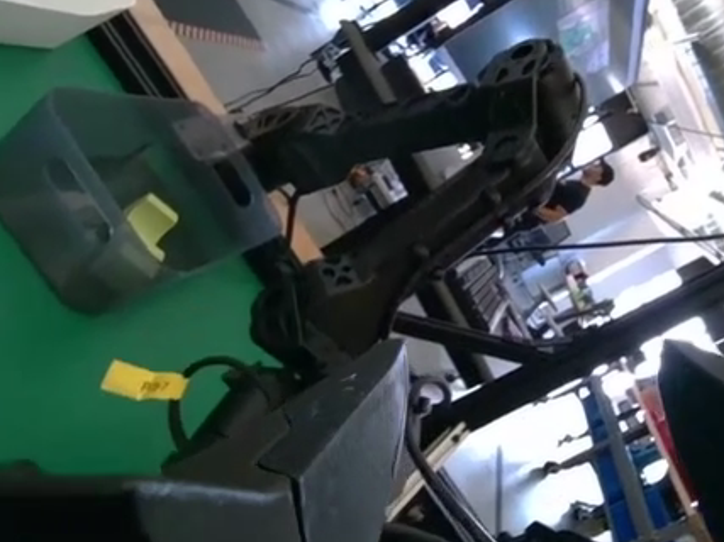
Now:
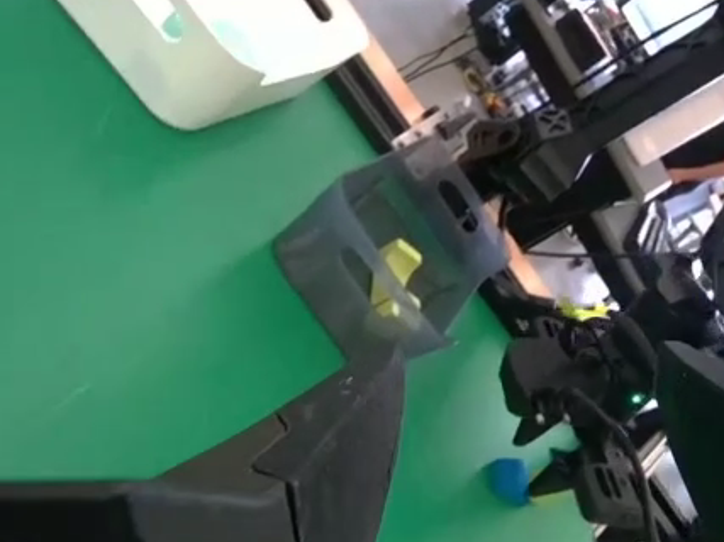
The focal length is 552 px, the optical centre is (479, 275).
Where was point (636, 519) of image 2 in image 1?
hidden
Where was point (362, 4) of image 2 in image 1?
[220, 62]
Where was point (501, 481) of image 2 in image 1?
hidden
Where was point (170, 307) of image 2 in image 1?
out of view
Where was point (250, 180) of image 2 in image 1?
out of view
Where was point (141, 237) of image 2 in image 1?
out of view
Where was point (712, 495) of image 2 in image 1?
on the gripper
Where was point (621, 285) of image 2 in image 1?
[440, 311]
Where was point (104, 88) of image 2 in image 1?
out of view
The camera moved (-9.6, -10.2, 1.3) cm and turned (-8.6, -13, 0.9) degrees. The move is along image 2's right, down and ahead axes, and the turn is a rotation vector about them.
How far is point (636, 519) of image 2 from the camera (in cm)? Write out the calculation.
Match in image 1: hidden, so can't triangulate
Depth ≈ 35.8 cm
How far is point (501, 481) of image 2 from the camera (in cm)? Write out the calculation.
Match in image 1: hidden, so can't triangulate
Depth ≈ 47.1 cm
